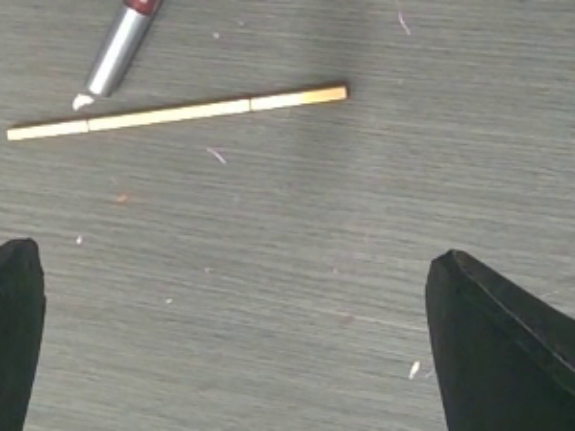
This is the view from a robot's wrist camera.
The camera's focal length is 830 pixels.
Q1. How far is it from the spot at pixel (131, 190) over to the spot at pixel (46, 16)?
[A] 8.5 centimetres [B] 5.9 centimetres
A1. A

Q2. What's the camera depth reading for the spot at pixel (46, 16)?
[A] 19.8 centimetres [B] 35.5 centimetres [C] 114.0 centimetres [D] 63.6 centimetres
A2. B

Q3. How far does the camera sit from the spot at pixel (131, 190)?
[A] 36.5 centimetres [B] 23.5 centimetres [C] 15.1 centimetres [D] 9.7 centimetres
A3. A

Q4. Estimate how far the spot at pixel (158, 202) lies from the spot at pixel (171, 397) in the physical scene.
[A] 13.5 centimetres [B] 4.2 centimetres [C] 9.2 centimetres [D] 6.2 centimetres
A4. C

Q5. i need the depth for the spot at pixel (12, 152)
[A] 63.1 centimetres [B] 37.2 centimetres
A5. B

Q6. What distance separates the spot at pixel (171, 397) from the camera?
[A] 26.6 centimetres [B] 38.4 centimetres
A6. B

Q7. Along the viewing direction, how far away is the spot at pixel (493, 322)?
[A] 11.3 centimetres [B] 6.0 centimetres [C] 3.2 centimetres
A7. A

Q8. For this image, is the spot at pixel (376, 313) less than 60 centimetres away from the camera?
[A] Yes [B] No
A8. A

